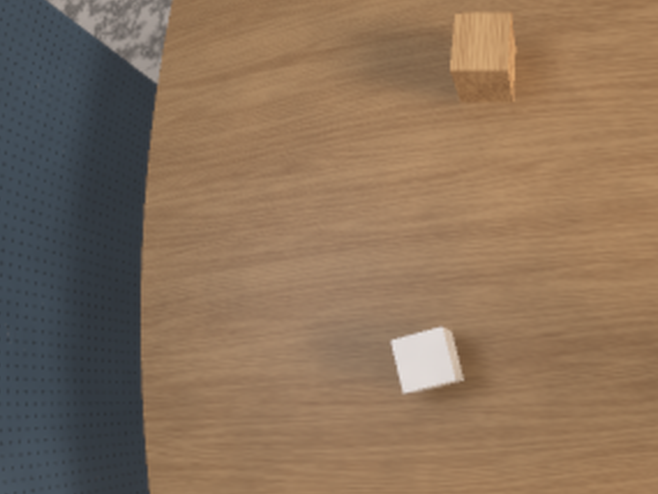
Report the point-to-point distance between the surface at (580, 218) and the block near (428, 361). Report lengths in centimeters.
roughly 16.6 centimeters

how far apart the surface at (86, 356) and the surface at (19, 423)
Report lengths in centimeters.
roughly 15.3 centimeters

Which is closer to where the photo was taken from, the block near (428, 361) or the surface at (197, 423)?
the block near (428, 361)

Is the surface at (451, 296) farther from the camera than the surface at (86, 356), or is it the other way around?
the surface at (86, 356)

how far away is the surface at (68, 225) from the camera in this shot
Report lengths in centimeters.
roughly 77.6 centimeters

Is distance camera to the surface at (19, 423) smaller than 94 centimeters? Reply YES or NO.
YES

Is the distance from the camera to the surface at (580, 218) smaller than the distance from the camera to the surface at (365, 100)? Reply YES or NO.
YES

